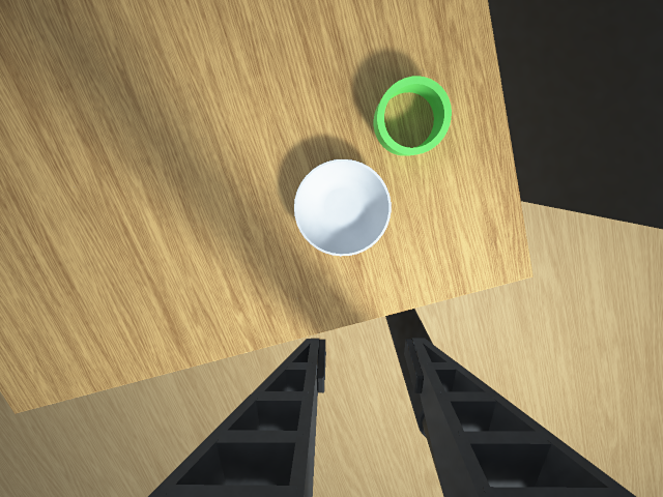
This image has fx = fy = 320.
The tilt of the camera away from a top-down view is 15 degrees.
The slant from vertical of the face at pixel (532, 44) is 0 degrees.
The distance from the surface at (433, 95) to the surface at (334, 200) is 0.191 m.
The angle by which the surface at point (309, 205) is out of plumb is 44 degrees.
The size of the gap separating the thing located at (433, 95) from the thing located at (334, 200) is 0.036 m.
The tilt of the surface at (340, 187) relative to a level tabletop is 2 degrees.
